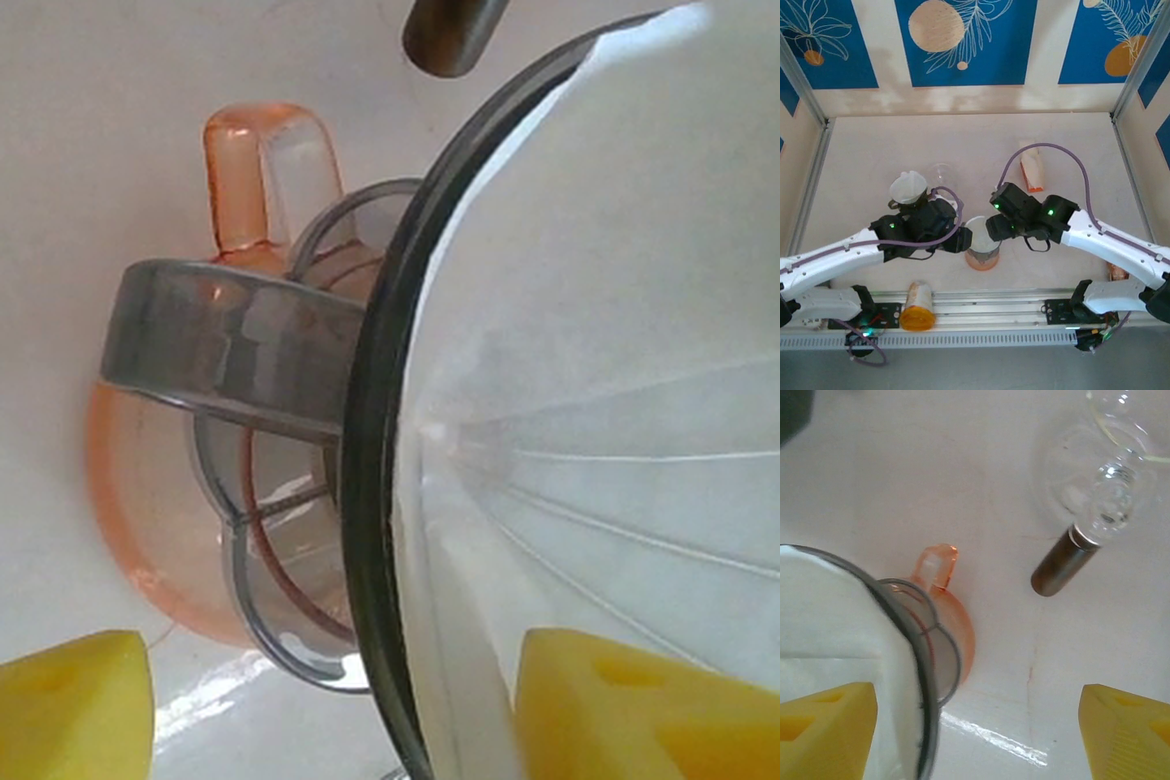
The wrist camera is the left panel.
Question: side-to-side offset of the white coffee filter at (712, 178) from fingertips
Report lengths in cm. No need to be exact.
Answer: right 5cm

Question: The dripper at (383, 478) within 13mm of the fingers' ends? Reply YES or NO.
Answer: NO

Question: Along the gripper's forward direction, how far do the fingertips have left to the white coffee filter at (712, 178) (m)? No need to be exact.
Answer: 0.04m

